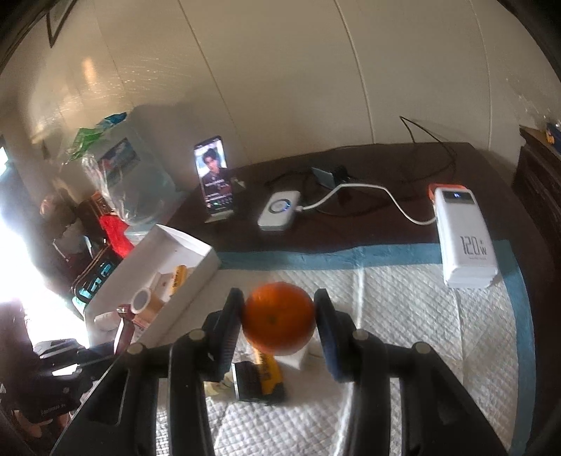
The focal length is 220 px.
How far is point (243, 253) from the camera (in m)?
0.35
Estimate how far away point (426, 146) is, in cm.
42.1
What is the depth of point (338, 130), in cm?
52.6
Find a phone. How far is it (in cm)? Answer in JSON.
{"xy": [213, 173], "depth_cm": 43.3}
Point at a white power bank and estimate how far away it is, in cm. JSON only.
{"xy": [460, 271], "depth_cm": 16.8}
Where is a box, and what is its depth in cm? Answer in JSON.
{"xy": [166, 247], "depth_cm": 45.3}
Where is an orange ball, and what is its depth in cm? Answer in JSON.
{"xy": [279, 312], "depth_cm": 9.9}
